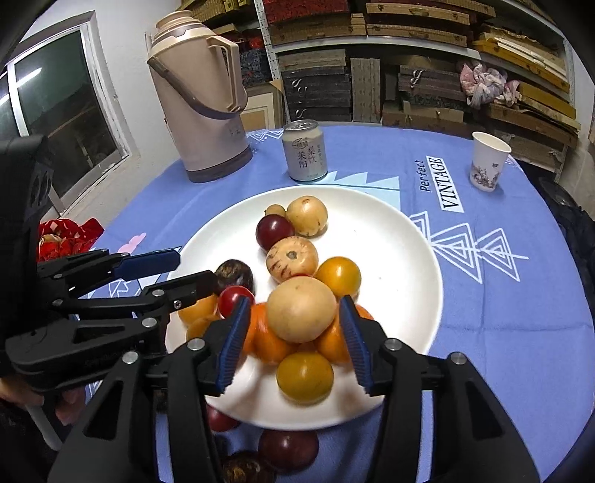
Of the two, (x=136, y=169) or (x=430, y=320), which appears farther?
(x=136, y=169)

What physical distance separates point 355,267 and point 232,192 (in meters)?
0.274

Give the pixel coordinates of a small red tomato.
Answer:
[234, 301]

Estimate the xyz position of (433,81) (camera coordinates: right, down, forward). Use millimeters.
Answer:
(718, -842, 785)

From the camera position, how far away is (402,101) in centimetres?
96.8

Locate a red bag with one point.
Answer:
(67, 238)

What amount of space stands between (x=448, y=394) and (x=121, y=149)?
1632 millimetres

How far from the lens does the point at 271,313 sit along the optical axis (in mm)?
132

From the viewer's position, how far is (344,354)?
13.4 cm

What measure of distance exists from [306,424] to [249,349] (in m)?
0.068

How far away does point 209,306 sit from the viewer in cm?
18.0

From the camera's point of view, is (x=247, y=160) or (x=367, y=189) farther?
(x=247, y=160)

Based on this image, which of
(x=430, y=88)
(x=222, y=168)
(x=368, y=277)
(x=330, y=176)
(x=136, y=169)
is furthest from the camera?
(x=136, y=169)

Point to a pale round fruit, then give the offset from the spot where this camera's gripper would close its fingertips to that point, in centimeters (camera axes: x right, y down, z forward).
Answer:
[301,310], offset (0.3, 0.0, -0.5)

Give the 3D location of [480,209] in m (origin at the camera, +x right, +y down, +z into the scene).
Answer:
(0.271, -0.051, 0.246)

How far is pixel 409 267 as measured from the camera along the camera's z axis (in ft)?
0.630

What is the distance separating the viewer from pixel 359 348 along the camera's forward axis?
79 millimetres

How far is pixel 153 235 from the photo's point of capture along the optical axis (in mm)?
339

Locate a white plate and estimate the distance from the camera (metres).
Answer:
(402, 260), 0.203 metres

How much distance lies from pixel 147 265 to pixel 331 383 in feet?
0.524

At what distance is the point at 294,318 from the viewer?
0.124 meters
